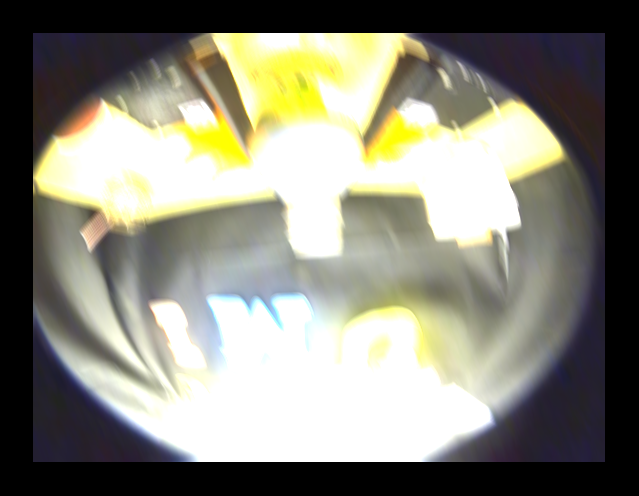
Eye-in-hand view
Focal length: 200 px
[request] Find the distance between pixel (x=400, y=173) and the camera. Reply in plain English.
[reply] It's 15.8 in away.
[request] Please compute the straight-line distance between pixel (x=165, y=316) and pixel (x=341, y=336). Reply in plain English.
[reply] Best guess: 25.6 in.
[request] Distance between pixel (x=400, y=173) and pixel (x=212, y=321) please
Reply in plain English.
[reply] Straight line: 29.0 in.
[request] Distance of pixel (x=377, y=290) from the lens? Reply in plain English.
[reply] It's roughly 21.6 in from the lens.
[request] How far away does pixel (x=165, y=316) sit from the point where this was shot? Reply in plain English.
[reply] Approximately 20.9 in.
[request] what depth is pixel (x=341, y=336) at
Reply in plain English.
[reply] Looks like 21.5 in.
